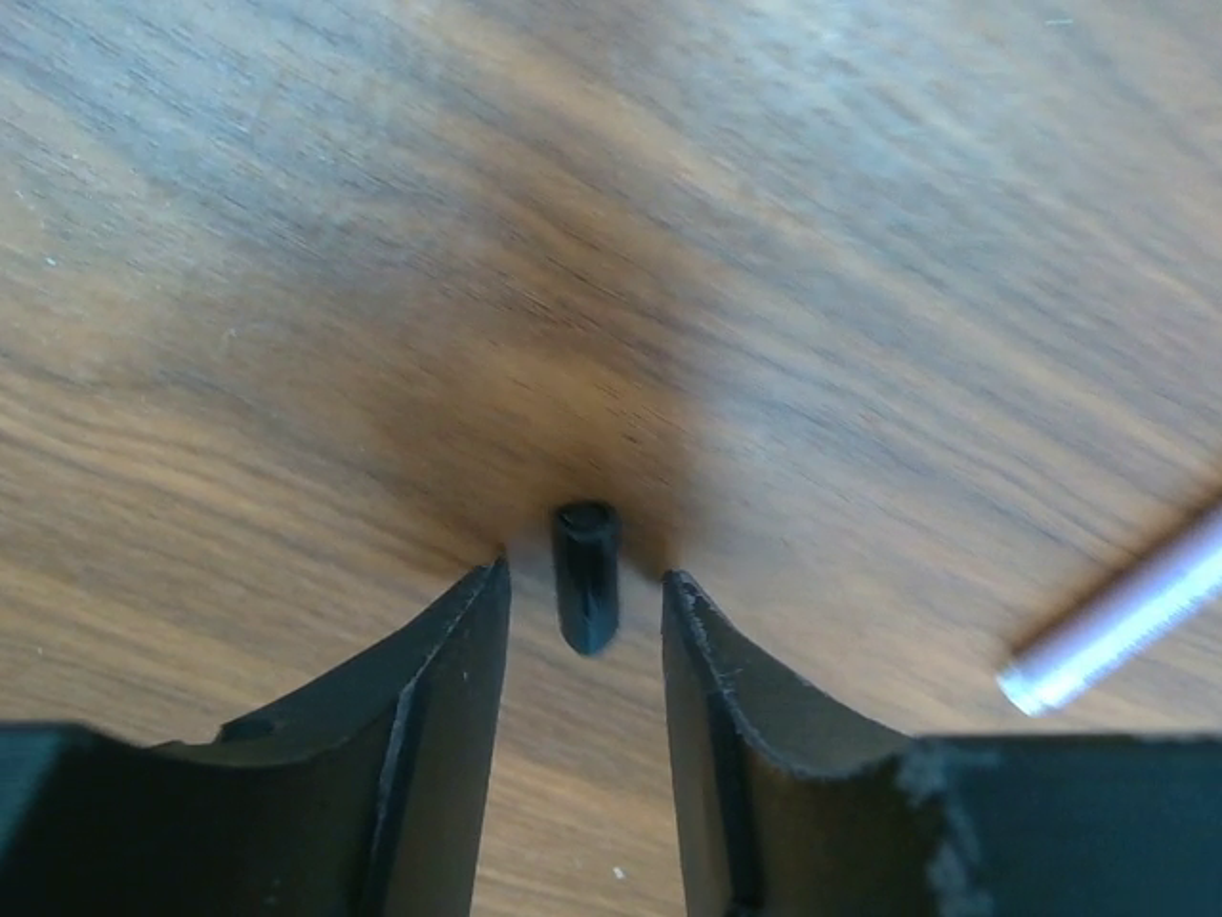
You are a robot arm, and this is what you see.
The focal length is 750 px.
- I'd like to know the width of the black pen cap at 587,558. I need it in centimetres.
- 1.2 centimetres.
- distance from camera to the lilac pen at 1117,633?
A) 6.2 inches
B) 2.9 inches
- A) 6.2 inches
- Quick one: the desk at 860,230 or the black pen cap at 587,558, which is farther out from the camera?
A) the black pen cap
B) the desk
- A) the black pen cap
